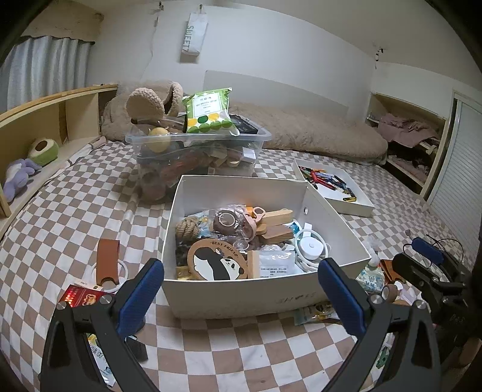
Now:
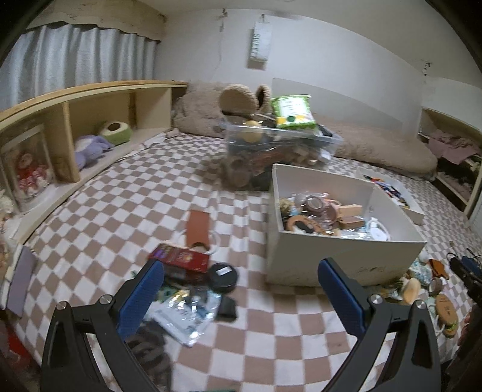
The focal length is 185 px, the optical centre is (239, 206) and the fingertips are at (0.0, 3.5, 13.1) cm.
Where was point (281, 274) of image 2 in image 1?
[185, 312]
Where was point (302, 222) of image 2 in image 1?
[208, 248]
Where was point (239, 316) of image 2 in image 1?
[150, 356]
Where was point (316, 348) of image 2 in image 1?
[235, 386]
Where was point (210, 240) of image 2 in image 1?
[119, 272]
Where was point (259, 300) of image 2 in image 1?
[169, 338]
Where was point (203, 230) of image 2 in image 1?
[112, 262]
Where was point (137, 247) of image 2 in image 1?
[57, 288]
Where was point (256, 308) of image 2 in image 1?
[166, 347]
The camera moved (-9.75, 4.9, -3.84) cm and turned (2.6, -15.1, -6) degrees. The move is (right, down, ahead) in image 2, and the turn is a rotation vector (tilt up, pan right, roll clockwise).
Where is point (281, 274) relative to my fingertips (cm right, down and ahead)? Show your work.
Match in image 1: (185, 312)
Lens distortion: too large to triangulate
Estimated depth ≈ 27.0 cm
Right of the camera ≈ 6.6 cm
Down from the camera ≈ 10.6 cm
From the fingertips = (right, down, depth) - fingertips = (6.6, 10.6, 27.0) - (0.0, 3.5, 13.1) = (6.6, 7.1, 13.9) cm
Would the fingertips close on that exact spot? no
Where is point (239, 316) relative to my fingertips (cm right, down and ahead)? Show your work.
Match in image 1: (150, 356)
Lens distortion: too large to triangulate
Estimated depth ≈ 23.0 cm
Right of the camera ≈ 0.1 cm
Down from the camera ≈ 15.5 cm
From the fingertips = (right, down, depth) - fingertips = (0.1, 15.5, 23.0) - (0.0, 3.5, 13.1) = (0.1, 12.0, 9.9) cm
Would the fingertips close on that exact spot? no
